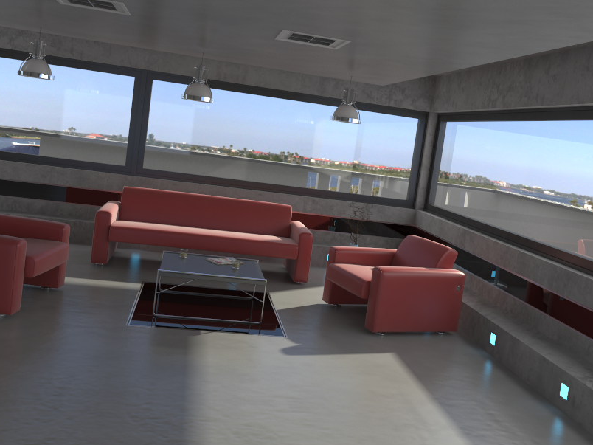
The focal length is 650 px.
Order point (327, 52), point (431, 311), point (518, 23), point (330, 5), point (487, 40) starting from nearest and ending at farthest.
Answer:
1. point (518, 23)
2. point (330, 5)
3. point (487, 40)
4. point (327, 52)
5. point (431, 311)

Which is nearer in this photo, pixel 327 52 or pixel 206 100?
pixel 327 52

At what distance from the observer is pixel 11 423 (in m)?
3.80

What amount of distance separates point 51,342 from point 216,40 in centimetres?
318

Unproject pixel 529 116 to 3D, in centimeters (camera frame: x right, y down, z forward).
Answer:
(255, -115, 702)

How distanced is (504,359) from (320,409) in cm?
231

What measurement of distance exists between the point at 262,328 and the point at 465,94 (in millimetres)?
4363

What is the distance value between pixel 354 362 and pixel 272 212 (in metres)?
3.61

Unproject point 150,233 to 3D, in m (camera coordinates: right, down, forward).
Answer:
(-1.70, 0.13, 7.75)

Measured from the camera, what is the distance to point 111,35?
7167 mm

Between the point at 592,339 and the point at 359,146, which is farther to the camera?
the point at 359,146

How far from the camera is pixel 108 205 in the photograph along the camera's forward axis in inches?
320

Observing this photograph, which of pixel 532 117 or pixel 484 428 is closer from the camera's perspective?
pixel 484 428

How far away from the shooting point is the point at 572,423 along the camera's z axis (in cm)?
480

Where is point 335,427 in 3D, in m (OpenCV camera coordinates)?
(0.25, 1.32, 4.25)

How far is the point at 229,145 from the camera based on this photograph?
9558 mm

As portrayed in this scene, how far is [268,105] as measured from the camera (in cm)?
955

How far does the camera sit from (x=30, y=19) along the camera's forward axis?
6.80m

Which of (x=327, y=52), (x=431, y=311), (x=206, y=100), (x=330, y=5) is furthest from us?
(x=206, y=100)

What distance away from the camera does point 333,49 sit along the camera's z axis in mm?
5888

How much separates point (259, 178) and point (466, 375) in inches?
196

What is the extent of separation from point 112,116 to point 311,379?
5694 millimetres

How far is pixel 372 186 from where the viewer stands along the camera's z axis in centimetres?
995
